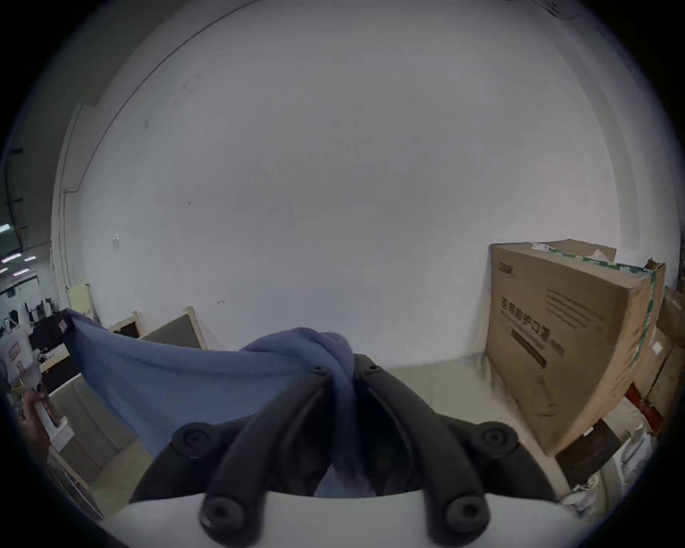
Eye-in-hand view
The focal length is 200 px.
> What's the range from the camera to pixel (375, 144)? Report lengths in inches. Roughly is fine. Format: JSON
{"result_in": 25}
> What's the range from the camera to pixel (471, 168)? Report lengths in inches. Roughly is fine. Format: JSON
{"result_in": 24}
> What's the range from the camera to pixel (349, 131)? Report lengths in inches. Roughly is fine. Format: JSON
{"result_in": 25}
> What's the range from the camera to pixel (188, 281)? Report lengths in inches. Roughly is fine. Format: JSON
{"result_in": 36}
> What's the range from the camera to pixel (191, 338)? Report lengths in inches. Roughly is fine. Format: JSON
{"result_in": 36}
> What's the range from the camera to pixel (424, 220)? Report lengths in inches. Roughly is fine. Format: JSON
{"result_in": 27}
